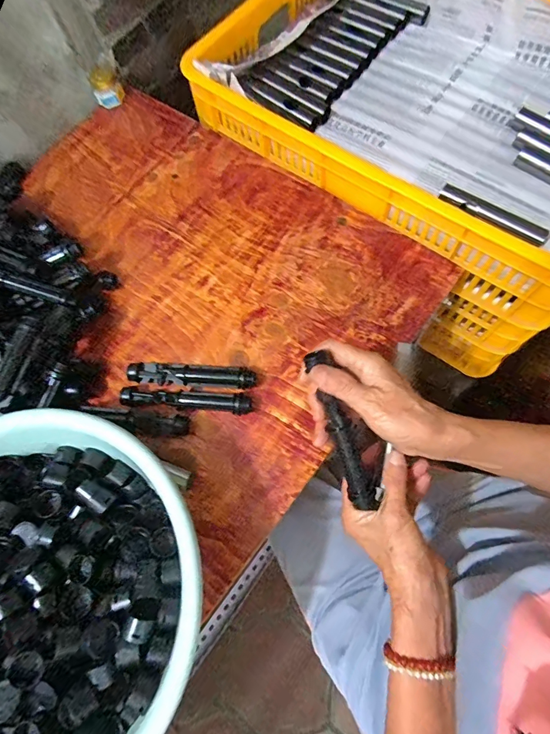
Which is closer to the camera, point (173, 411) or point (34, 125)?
point (173, 411)

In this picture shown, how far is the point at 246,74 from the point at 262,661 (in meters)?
1.214

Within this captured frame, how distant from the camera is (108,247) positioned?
0.539 metres

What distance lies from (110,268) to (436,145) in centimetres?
49.1

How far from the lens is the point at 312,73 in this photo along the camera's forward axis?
24.50 inches

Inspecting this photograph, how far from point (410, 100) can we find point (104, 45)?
504 millimetres

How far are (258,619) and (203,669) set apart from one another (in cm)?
16.3

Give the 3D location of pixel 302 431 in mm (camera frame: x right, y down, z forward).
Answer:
(31, 71, 436)

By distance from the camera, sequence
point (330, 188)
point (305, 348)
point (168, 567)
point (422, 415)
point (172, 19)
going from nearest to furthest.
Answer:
point (422, 415) → point (168, 567) → point (305, 348) → point (330, 188) → point (172, 19)

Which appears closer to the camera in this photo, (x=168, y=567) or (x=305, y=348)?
(x=168, y=567)

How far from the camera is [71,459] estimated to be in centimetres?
39.5

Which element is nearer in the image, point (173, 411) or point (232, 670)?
point (173, 411)

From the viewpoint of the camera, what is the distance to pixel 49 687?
1.001ft

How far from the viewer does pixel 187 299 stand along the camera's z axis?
1.650 ft

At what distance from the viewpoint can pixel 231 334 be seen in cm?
48.1

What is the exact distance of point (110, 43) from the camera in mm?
665

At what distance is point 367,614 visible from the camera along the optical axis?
0.443 m

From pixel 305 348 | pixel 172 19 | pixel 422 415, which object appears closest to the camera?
pixel 422 415

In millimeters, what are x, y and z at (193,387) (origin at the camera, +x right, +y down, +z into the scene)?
(-94, 23, 457)

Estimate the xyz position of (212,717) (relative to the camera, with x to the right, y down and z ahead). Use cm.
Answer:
(-14.8, 82.6, 94.0)

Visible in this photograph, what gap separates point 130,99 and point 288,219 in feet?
1.219

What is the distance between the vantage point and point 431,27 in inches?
25.87

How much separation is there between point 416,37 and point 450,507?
0.731 metres
